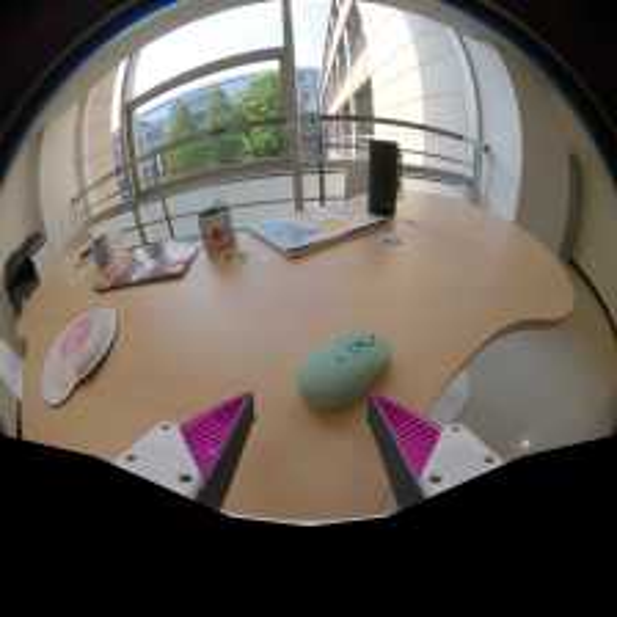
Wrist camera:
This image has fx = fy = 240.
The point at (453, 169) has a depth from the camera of 151.0 centimetres.
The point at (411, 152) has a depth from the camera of 139.7 centimetres.
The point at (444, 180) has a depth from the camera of 154.4 centimetres.
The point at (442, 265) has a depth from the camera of 39.0 centimetres.
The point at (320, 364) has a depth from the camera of 20.6 centimetres.
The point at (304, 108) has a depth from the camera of 123.9 centimetres.
